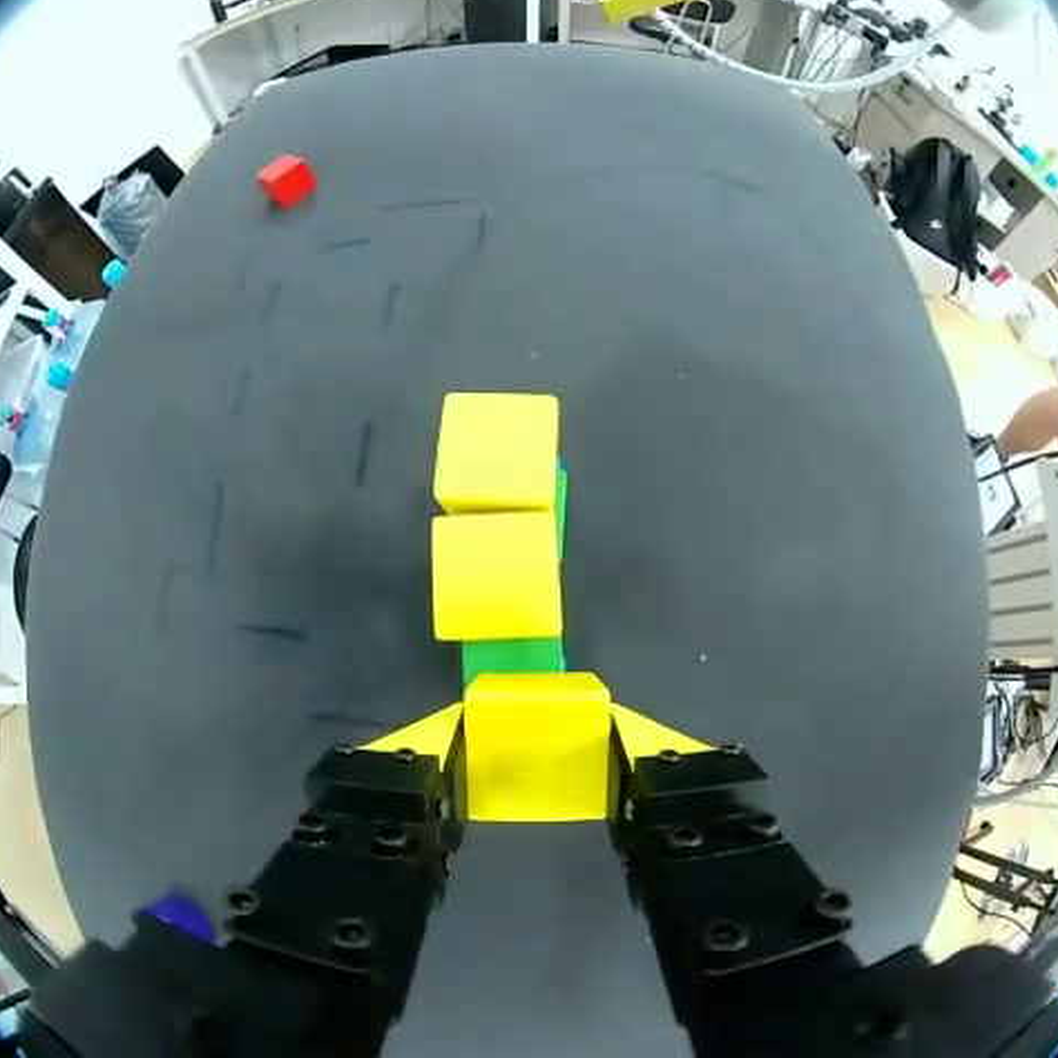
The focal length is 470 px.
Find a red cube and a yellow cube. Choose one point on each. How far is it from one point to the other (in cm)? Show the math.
Red cube: at (286, 177), depth ≈ 23.1 cm
Yellow cube: at (496, 465), depth ≈ 11.8 cm
Offset in the image plane ≈ 29.5 cm
Depth offset = 23.1 − 11.8 = 11.3 cm
Total distance = √(offset in the image plane² + depth offset²) = √(29.5² + 11.3²) = 31.6 cm
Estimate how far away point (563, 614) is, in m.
0.20
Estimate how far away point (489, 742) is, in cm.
9.4
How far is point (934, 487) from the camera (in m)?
0.21
